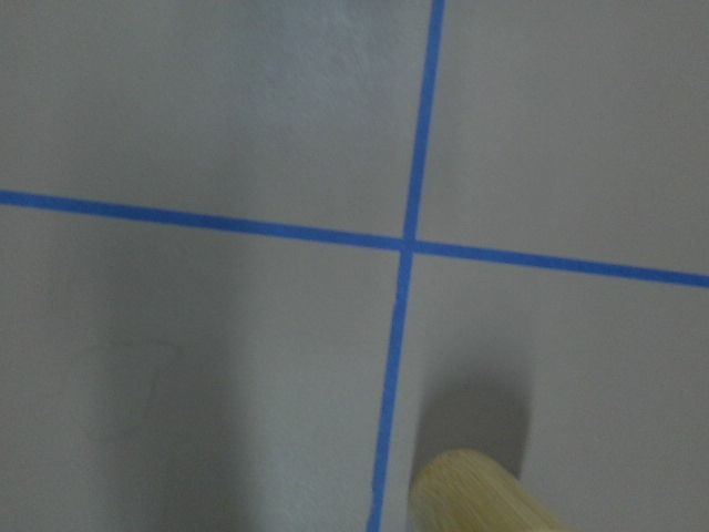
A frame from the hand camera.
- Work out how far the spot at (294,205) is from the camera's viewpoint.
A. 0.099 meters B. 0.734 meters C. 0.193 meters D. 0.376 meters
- D
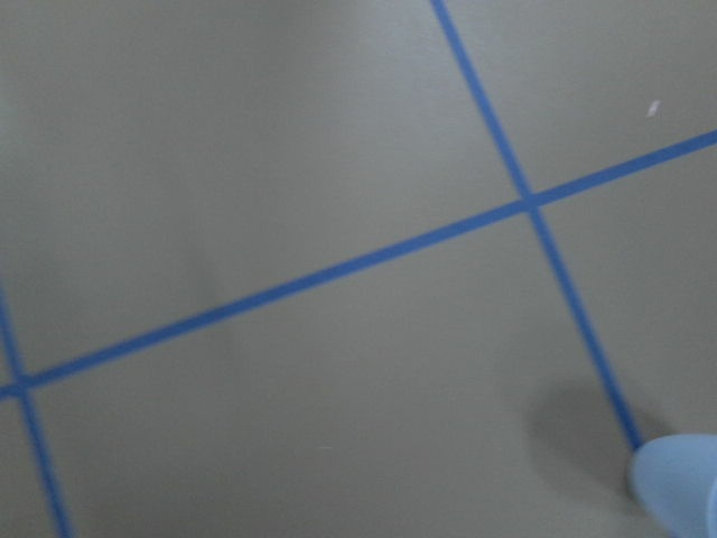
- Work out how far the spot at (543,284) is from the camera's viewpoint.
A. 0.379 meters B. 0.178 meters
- A
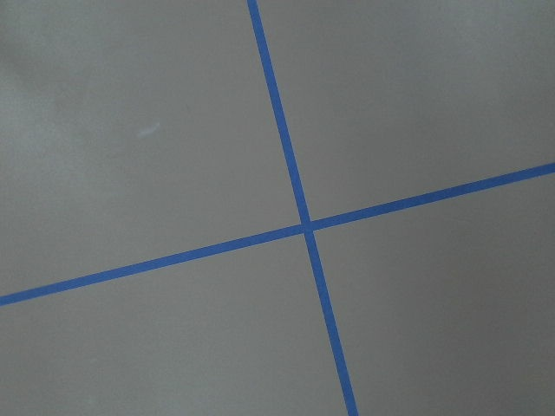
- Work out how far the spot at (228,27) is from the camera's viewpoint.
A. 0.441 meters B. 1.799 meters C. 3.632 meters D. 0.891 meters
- A
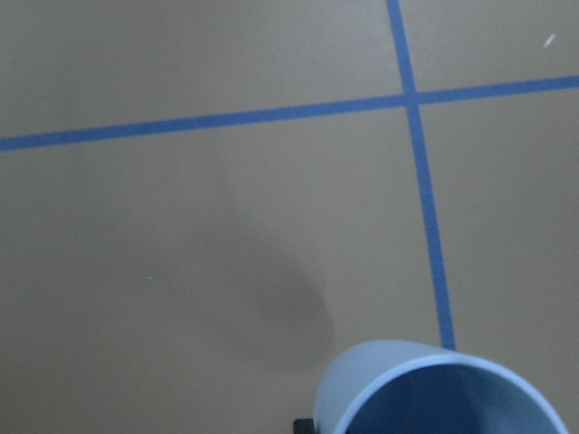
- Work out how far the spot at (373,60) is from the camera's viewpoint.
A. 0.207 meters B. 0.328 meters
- B
